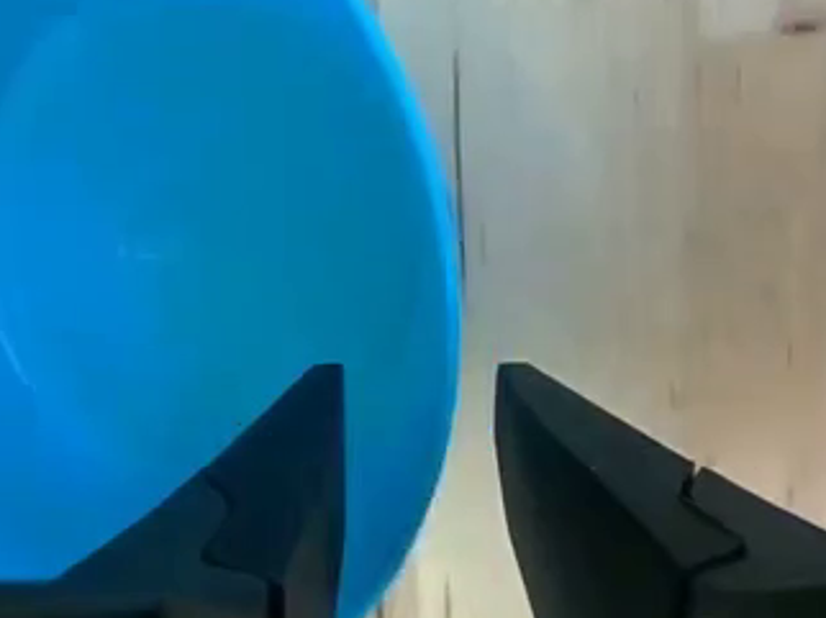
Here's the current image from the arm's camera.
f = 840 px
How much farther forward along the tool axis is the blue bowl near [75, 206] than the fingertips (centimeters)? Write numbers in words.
Four centimetres.
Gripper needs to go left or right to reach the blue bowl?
Left.
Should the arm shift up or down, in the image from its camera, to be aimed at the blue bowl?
Up.
